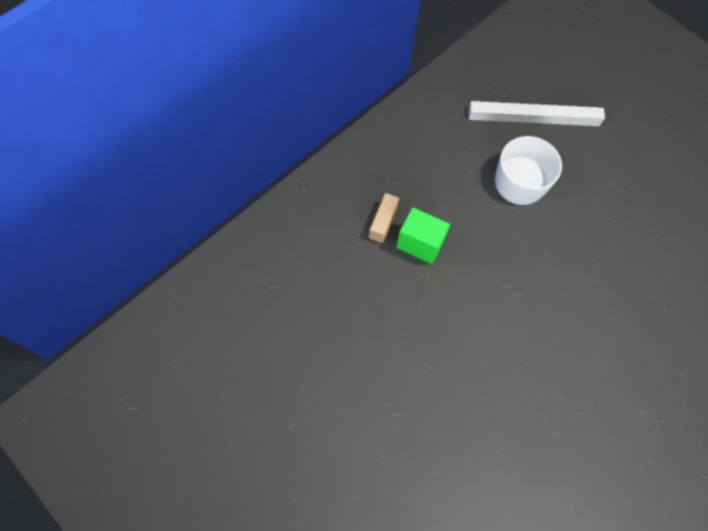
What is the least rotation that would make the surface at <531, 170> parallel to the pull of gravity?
90 degrees

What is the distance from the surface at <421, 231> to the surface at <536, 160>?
0.22 metres

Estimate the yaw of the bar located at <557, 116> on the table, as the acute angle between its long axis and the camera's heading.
89 degrees

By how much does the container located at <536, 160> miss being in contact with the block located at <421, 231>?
0.11 metres

